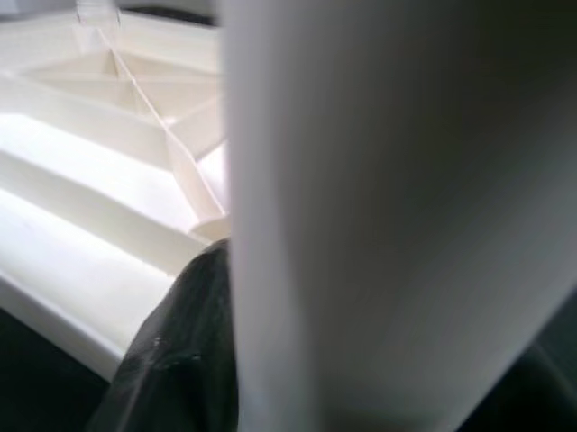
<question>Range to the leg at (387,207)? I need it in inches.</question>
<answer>2.6 inches</answer>
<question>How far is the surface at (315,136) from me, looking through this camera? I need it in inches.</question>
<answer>2.8 inches</answer>
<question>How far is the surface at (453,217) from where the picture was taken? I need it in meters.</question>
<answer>0.067 meters</answer>
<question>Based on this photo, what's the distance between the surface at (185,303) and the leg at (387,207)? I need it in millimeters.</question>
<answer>40 millimeters</answer>
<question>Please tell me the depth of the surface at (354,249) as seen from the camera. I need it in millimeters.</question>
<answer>69 millimeters</answer>
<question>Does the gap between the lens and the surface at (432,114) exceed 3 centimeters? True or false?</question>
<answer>True</answer>
